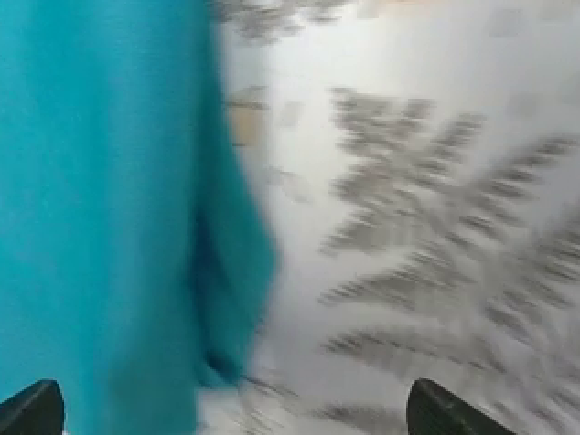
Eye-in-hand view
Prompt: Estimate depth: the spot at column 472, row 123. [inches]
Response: ~6.7 inches.

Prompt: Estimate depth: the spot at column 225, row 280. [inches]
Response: ~7.4 inches.

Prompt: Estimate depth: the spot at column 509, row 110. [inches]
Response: ~6.5 inches.

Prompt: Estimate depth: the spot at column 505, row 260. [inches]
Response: ~6.6 inches.

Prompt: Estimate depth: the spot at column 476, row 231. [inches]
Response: ~6.7 inches.

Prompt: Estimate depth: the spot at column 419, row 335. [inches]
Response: ~6.9 inches.

